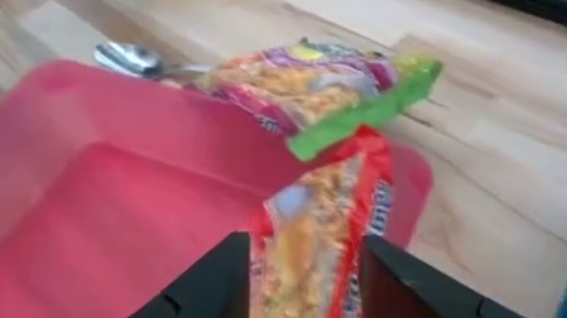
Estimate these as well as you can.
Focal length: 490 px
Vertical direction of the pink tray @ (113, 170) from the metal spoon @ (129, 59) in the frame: down
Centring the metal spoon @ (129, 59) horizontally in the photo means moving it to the right.
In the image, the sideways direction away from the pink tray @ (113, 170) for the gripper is right.
